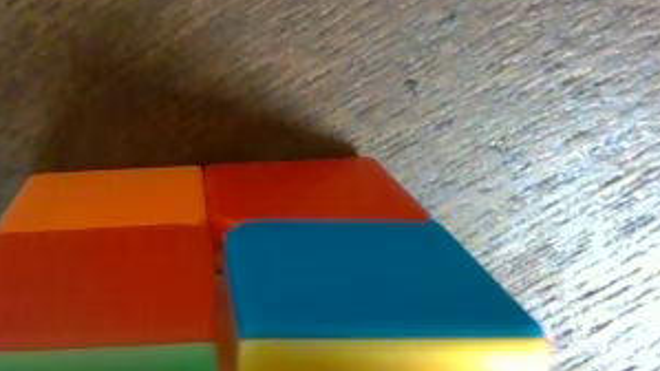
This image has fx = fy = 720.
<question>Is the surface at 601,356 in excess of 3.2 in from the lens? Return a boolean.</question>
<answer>true</answer>
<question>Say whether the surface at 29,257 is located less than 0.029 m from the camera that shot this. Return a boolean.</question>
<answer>false</answer>
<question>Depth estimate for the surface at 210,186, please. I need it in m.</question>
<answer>~0.093 m</answer>
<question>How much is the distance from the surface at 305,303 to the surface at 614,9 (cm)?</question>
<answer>~6.9 cm</answer>
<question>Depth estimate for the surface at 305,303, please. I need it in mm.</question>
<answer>~64 mm</answer>
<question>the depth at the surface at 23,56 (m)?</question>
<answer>~0.090 m</answer>
